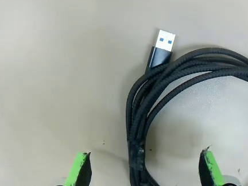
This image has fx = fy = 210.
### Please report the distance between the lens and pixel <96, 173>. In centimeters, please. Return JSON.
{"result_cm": 16.7}

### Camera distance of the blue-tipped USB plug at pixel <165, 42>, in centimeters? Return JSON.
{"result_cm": 13.5}

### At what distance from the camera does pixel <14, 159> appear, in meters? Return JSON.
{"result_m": 0.168}

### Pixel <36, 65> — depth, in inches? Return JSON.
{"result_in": 5.8}

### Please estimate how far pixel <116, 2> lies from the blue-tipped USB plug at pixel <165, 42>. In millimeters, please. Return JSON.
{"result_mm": 44}

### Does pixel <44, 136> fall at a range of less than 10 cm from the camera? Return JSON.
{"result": false}

